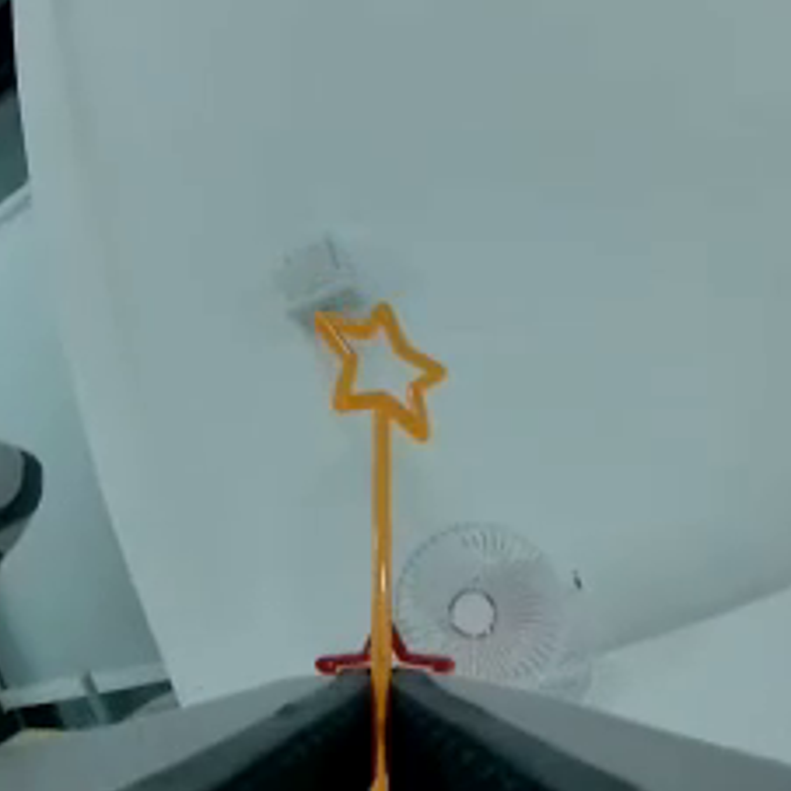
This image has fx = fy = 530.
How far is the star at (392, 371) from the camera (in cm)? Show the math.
Real size ≈ 11.8 cm
Endpoints: (336, 383), (435, 363)
Size in the image = √((435 − 336)² + (383 − 363)²) = 101 px
Depth = focal length × real size ÷ size in the image = 530 × 11.8 ÷ 101 = 61.9 cm
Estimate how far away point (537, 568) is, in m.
0.40
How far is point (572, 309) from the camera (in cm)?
57.0
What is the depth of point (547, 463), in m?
0.57
